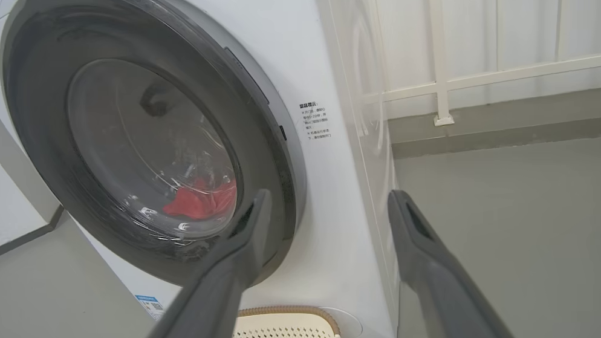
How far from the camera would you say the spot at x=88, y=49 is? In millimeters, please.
373
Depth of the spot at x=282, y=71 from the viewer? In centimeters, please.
33.6
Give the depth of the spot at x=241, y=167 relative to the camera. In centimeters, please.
37.5
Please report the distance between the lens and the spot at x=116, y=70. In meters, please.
0.440
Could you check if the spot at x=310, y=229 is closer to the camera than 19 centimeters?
no
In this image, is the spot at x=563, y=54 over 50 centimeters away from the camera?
yes
